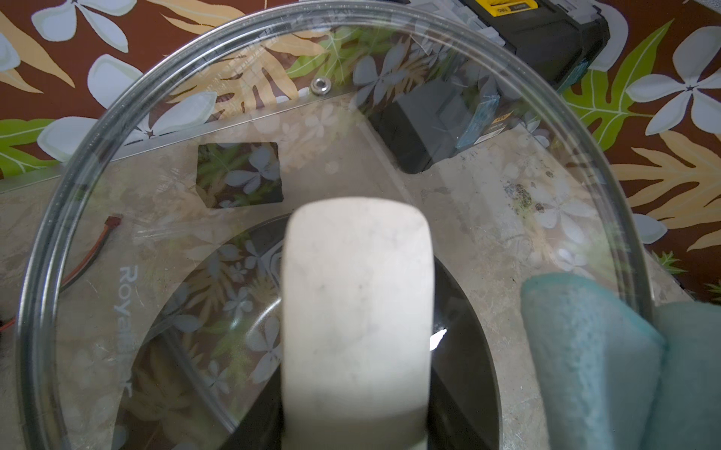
So how much further back is the surface at (600, 68) than the surface at (79, 313), then (centimetres)?
21.0 centimetres

So how much further back is the surface at (638, 205) than the surface at (552, 108), then (centimetres)?
37.2 centimetres

So how much further back is the surface at (183, 127) than the surface at (361, 293), then (centimetres)?
35.5 centimetres

